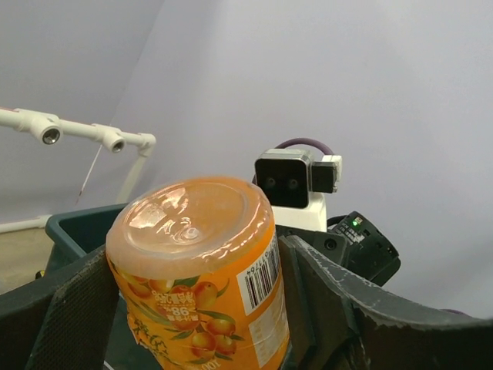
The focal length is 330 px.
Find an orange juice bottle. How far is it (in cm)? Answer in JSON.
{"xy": [193, 250], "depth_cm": 10.6}
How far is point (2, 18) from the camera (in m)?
0.582
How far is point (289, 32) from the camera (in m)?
0.731
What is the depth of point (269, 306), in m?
0.119
